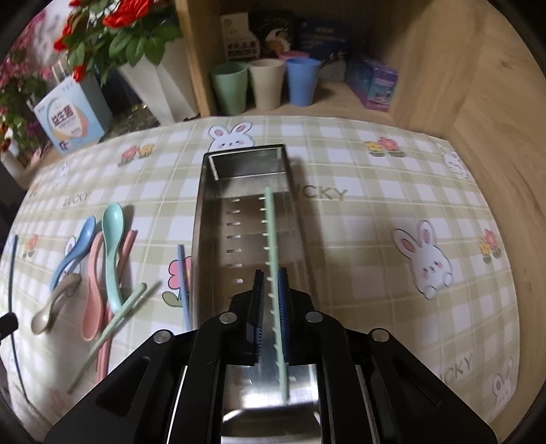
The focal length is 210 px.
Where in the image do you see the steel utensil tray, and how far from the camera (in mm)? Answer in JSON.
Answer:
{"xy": [204, 218], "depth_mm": 194}

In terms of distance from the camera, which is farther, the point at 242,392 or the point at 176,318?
the point at 176,318

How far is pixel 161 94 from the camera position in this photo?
0.30 m

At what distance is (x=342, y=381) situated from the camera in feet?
0.15

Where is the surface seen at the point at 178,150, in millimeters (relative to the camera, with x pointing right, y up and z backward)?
(-147, 124, -303)

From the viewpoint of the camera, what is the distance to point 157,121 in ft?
1.35

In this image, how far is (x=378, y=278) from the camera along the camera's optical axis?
0.19 metres

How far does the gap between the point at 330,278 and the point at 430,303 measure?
124 millimetres

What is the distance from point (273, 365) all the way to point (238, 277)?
0.09 m

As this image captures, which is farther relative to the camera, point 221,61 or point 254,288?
point 221,61

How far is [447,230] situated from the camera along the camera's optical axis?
0.21 metres

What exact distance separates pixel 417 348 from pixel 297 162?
0.886ft

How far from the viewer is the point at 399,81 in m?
0.32

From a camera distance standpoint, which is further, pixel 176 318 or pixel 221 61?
pixel 221 61

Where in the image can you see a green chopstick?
(273, 239)

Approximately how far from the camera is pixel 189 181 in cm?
26.4

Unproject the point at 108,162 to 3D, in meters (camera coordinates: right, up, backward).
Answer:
(-0.316, 0.126, -0.311)

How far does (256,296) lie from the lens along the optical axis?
9.1 centimetres

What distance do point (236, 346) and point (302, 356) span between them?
23mm
